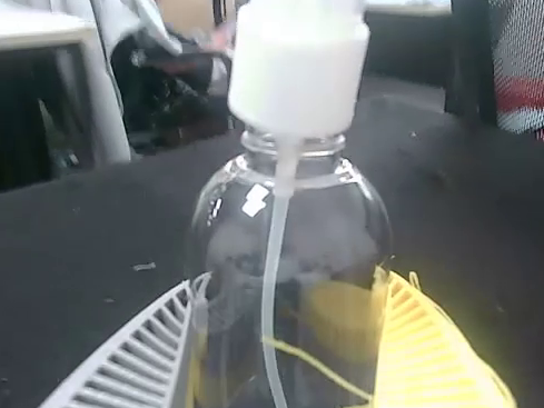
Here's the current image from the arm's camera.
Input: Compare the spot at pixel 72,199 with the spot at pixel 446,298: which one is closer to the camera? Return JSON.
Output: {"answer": "spot at pixel 446,298"}
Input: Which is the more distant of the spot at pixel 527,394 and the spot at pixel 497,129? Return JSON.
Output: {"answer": "spot at pixel 497,129"}
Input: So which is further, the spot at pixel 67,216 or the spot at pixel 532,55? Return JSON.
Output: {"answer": "spot at pixel 532,55"}
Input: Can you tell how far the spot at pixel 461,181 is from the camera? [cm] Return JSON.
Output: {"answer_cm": 35.9}
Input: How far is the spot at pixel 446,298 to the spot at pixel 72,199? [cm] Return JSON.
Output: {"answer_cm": 24.1}
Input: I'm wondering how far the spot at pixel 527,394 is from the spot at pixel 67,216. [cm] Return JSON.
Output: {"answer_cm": 26.5}
